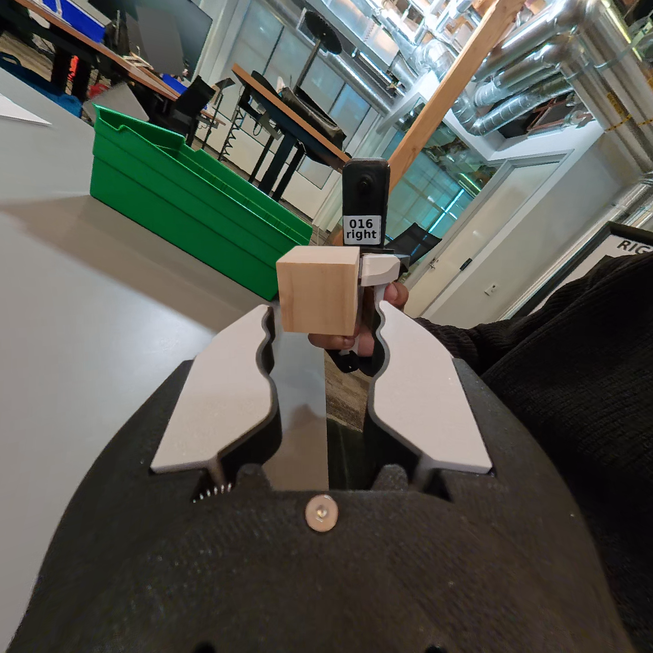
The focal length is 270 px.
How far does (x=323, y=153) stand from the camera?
162.3 centimetres

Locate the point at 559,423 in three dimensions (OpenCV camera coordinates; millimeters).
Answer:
(201, 84, 236)

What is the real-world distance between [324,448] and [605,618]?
226mm

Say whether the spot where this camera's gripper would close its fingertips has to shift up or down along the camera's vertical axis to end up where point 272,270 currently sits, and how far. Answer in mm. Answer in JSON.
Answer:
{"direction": "up", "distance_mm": 70}

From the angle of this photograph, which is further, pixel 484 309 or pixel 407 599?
pixel 484 309

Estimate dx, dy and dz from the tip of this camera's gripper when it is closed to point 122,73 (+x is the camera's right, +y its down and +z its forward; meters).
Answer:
(-1.672, -2.065, 2.104)

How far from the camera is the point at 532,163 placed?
10.252 feet

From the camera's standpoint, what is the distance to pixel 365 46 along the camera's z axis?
4.040 meters

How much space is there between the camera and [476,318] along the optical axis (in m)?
3.059

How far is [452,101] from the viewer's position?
2374mm

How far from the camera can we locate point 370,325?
0.266 m

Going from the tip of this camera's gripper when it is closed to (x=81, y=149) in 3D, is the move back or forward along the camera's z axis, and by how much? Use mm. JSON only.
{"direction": "forward", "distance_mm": 307}

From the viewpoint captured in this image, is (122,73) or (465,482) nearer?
(465,482)

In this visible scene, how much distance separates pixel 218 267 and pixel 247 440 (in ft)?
1.219

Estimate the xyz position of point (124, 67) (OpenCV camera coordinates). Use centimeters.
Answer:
(-163.4, -209.0, 221.3)

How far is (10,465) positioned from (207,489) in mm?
140

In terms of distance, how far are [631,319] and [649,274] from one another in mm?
47

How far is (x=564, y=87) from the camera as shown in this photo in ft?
7.690

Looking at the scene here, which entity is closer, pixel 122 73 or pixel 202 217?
pixel 202 217

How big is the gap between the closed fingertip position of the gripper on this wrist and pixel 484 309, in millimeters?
3367

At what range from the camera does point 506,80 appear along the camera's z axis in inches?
94.98

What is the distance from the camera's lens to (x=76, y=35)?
1.679 m

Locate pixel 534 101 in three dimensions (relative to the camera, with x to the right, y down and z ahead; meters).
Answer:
(2.026, -2.199, 2.673)

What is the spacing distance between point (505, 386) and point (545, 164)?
3840 millimetres

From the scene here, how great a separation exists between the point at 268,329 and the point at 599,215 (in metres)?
3.762

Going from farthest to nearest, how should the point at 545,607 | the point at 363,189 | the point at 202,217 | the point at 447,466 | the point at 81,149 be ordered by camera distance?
the point at 81,149, the point at 202,217, the point at 363,189, the point at 447,466, the point at 545,607

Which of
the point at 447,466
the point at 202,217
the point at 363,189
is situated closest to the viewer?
the point at 447,466
